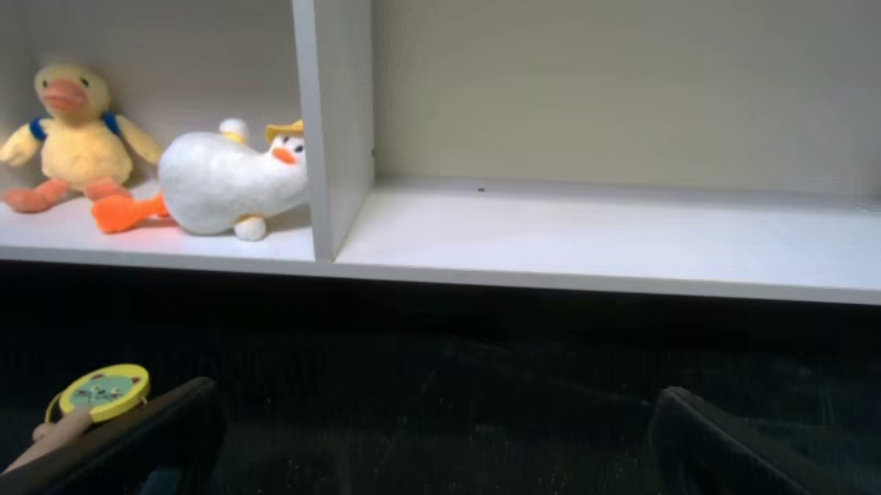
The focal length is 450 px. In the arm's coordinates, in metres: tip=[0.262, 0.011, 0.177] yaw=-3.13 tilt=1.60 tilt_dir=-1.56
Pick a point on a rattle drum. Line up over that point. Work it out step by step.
Rattle drum: at (95, 393)
Where the gripper would land: below the image
Offset right in the image: about -0.230 m
Offset up in the image: about 0.143 m
Image right, in the arm's axes = (cos(yaw), sin(yaw)) = (cos(-3.13), sin(-3.13)) = (-1.000, -0.012)
Image up, in the arm's axes = (-sin(yaw), cos(yaw)) = (0.012, -1.000)
Move = offset right * image right + offset up * image up = -0.230 * (-1.000, -0.012) + 0.143 * (0.012, -1.000) = (0.232, -0.140) m
New position = tip + move = (0.262, 0.011) + (0.232, -0.140) = (0.494, -0.129) m
Distance to move = sqrt(0.232^2 + (-0.140)^2) = 0.271 m
Already lined up (within 0.02 m)? 0.271 >= 0.02, so no
